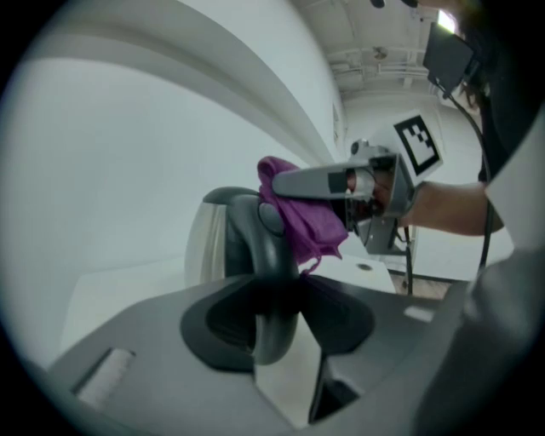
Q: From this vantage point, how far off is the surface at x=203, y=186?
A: 39.3 cm
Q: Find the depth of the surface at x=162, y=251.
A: 30.8 cm
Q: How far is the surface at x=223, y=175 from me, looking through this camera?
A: 45.1 cm
